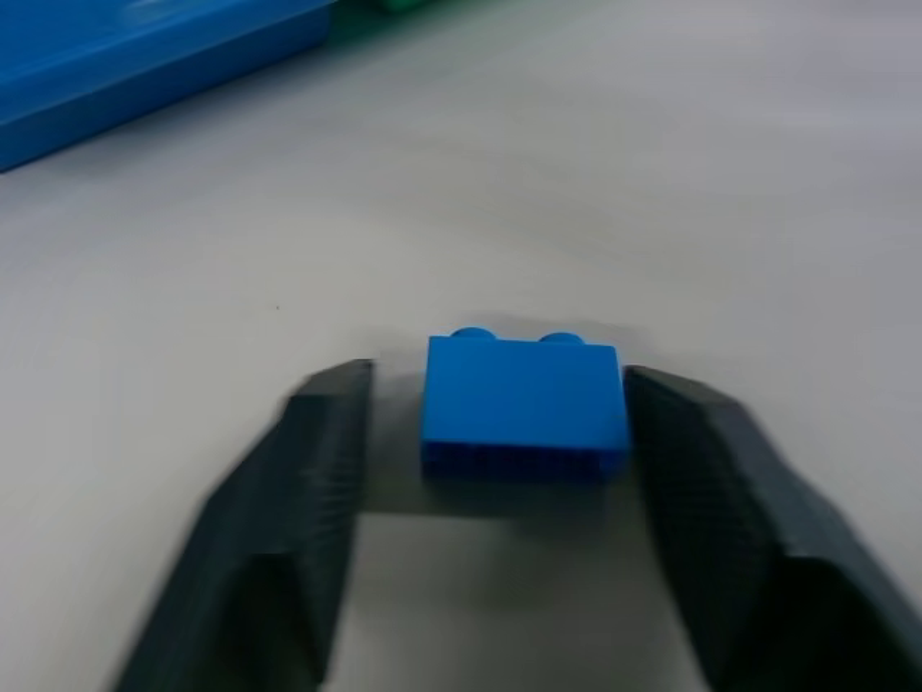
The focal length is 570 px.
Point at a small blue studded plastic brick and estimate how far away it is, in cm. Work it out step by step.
Location: (526, 405)
Opposite edges: (424, 400), (625, 413)
Apparent size = sqrt((625 - 424)**2 + (413 - 400)**2) = 201 px
Physical size ~ 3.1 cm
Depth = focal length * physical size / apparent size = 570 * 3.1 / 201 = 8.8 cm
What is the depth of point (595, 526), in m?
0.090
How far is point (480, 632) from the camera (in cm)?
7.9
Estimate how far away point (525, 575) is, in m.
0.085
